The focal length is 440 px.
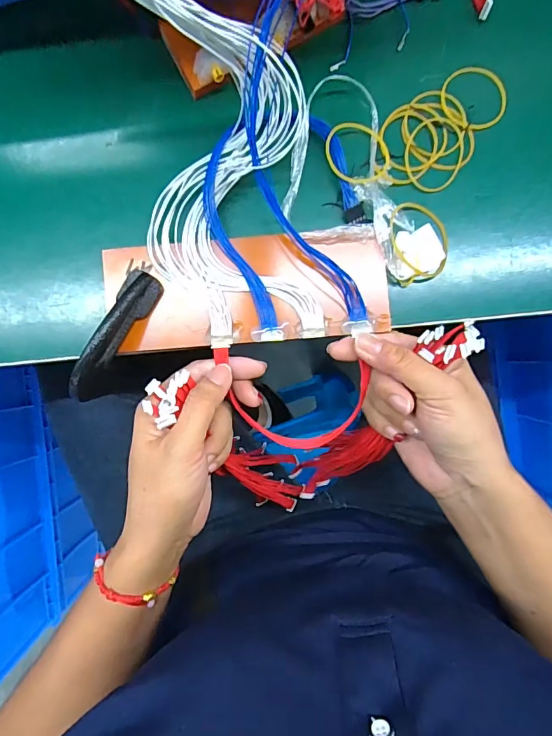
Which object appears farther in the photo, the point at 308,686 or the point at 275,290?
the point at 275,290

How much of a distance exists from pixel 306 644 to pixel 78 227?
310mm

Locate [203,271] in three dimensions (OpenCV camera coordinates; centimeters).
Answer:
(-5.0, -6.7, 30.6)

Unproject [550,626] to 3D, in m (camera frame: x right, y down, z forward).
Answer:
(0.187, 0.176, 0.302)

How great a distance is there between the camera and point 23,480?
2.601 ft

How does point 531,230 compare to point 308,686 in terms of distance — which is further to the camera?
point 531,230

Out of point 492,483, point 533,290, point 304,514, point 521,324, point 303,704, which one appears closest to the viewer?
point 303,704

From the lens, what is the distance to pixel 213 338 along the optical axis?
11.95 inches

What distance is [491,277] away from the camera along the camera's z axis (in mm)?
311

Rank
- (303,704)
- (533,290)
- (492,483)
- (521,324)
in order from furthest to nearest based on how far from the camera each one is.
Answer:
(521,324), (533,290), (492,483), (303,704)

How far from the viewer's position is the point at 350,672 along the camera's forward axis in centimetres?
21.8

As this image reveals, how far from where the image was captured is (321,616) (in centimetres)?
25.1

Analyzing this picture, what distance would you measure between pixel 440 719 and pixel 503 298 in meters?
0.253

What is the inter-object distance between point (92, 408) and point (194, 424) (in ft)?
0.862

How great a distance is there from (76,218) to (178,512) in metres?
0.222

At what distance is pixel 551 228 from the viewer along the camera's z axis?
30.7 cm

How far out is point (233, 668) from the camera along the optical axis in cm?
22.2

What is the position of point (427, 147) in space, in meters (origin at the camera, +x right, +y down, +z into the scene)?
(0.105, -0.154, 0.309)

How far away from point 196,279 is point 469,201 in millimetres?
197

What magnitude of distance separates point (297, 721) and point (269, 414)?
57.5 centimetres

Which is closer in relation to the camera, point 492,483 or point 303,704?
point 303,704

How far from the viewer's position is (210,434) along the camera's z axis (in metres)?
0.319

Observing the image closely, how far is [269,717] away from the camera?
0.661 feet
